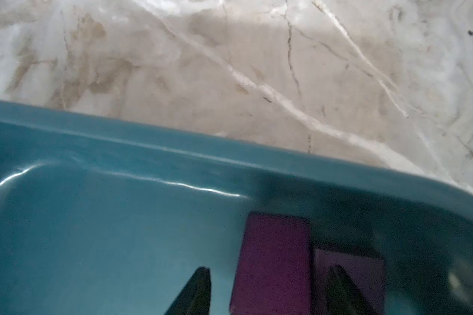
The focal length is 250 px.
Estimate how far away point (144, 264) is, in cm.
12.2
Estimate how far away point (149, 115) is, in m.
0.14
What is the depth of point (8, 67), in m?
0.15
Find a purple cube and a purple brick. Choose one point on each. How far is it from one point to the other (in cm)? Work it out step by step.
Purple cube: pixel (271, 285), depth ≈ 9.6 cm
Purple brick: pixel (365, 268), depth ≈ 10.2 cm
Gap in the image plane ≈ 3.9 cm
Depth gap = 10.2 − 9.6 = 0.6 cm
Total distance = √(gap in the image plane² + depth gap²) = √(3.9² + 0.6²) = 3.9 cm
